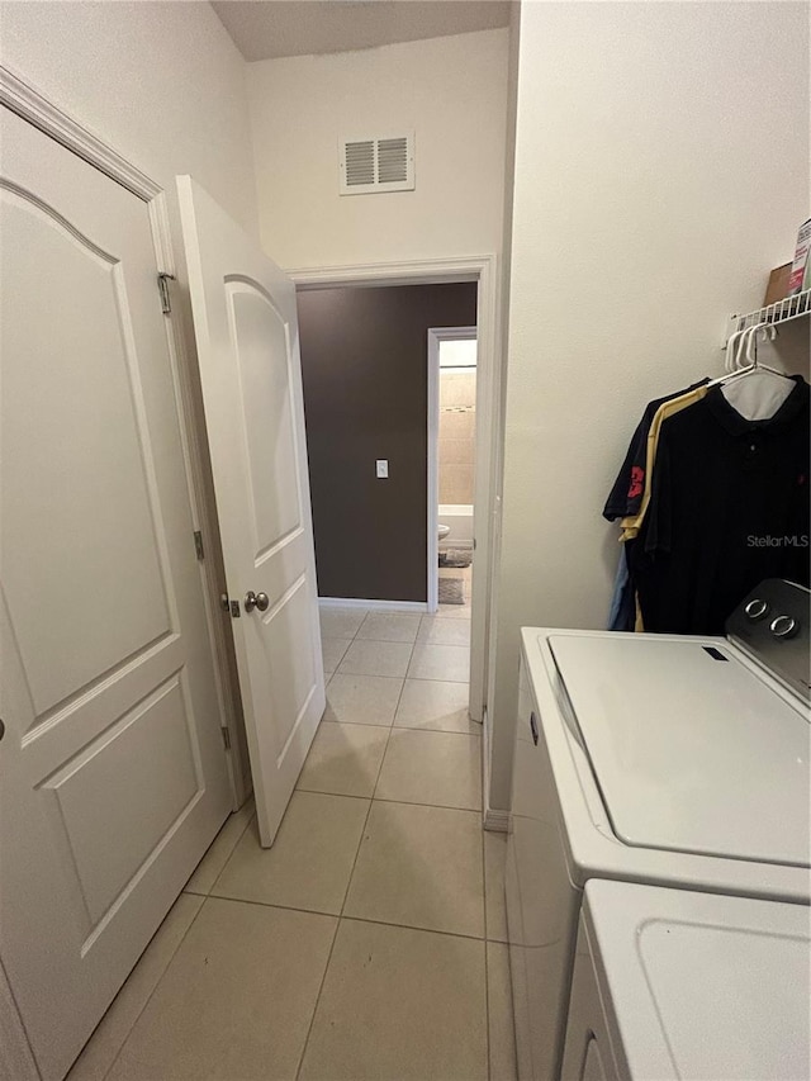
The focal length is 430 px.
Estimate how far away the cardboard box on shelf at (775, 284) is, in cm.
97.2
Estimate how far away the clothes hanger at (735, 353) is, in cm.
103.3
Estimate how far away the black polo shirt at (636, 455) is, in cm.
104.6
